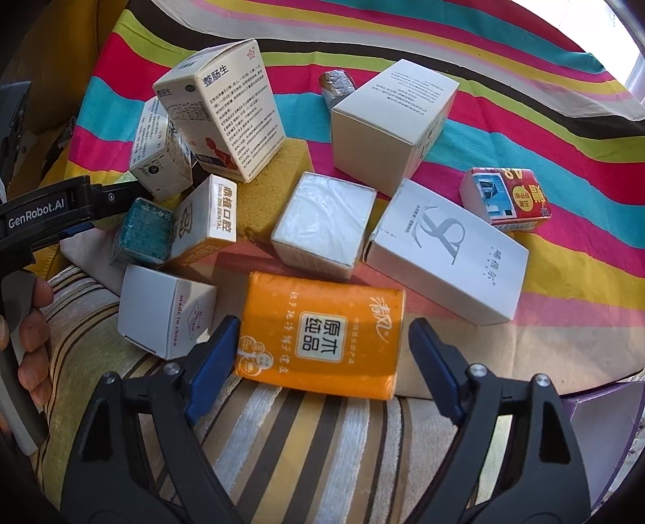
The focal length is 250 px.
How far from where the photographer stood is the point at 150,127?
0.098 m

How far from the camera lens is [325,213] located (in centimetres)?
11.6

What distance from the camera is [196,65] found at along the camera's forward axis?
0.069 meters

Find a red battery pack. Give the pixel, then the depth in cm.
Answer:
[508,202], 12.0 cm

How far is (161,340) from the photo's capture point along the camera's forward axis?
0.086 metres

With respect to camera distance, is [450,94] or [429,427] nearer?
[429,427]

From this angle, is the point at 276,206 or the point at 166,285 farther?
the point at 276,206

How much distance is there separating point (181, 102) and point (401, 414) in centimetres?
18.5

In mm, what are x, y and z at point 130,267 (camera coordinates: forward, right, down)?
(101, -104, 9)

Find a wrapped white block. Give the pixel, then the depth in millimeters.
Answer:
(323, 218), 115 millimeters

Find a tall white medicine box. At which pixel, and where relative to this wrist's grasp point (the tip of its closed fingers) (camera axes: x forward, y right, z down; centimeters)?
[226, 121], offset (-3.8, -4.4, -9.2)

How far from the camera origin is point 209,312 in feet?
0.423

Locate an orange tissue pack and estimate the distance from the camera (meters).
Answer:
(323, 339), 0.099 meters

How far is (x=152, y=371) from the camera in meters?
0.099

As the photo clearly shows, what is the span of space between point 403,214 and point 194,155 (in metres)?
0.116

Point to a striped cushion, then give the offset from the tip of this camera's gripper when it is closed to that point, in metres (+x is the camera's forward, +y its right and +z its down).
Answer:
(302, 435), offset (-0.042, -0.012, 0.046)

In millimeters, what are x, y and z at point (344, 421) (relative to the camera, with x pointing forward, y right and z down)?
(99, 9, 82)

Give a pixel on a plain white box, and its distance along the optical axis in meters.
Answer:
[395, 121], 0.114 meters

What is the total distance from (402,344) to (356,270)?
1.93 inches

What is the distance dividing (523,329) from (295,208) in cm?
16.1

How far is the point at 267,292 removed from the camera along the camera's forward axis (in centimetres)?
10.7

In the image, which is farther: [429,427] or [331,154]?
[331,154]

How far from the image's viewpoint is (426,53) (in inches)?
9.56
